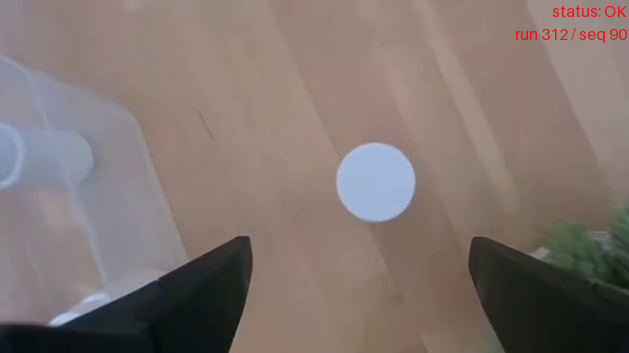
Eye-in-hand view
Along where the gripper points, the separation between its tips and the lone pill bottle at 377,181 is 5 cm.
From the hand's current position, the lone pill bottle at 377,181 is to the right.
